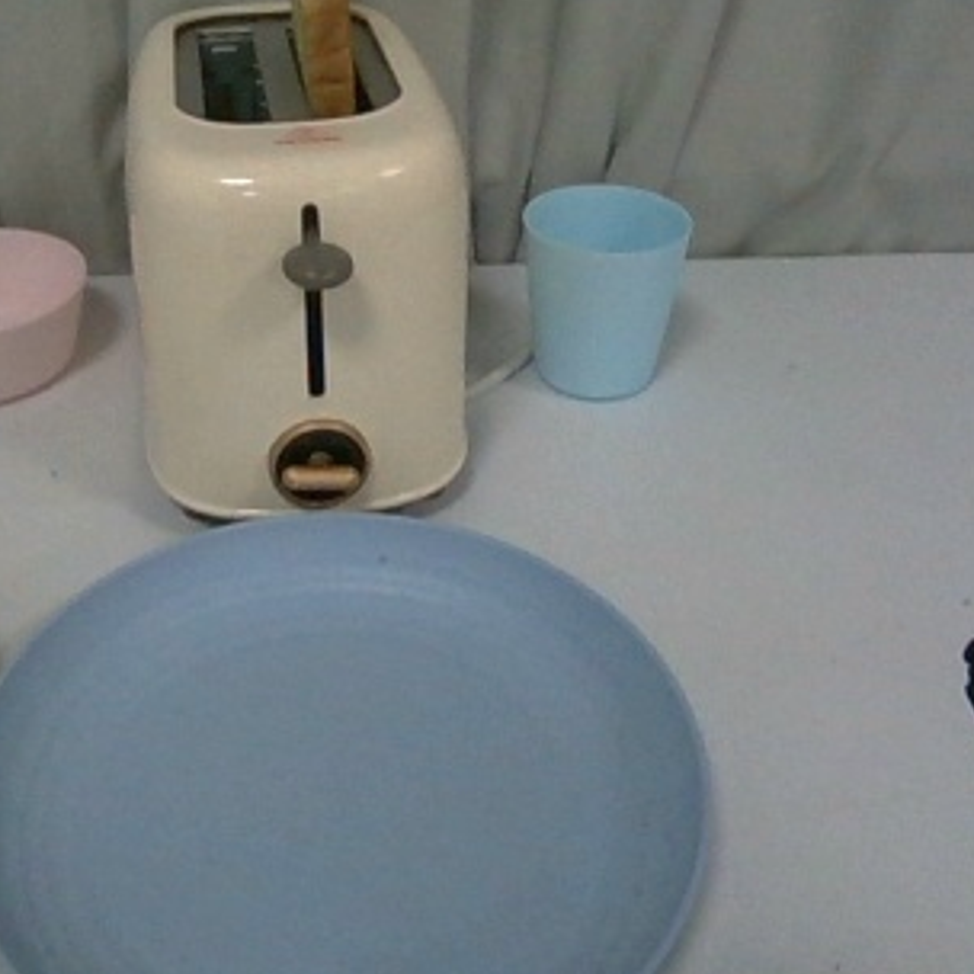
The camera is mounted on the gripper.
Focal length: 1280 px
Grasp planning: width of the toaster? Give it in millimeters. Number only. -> 129
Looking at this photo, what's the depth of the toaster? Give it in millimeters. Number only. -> 455
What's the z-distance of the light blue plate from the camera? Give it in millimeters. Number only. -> 401
